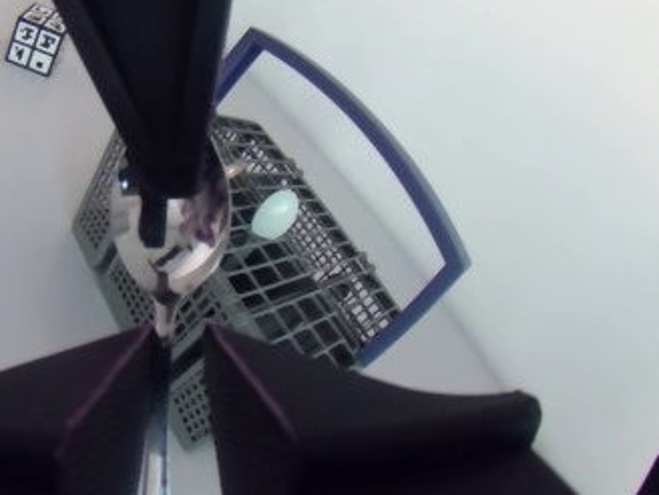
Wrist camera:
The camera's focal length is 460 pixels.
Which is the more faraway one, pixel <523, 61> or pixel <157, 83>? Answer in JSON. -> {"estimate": "pixel <523, 61>"}
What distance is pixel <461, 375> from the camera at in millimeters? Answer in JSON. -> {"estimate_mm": 611}
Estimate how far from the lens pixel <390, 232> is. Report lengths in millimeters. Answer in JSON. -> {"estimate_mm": 738}
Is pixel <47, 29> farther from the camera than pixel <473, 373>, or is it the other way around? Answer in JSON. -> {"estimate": "pixel <473, 373>"}
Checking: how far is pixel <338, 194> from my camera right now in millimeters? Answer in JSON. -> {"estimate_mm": 698}
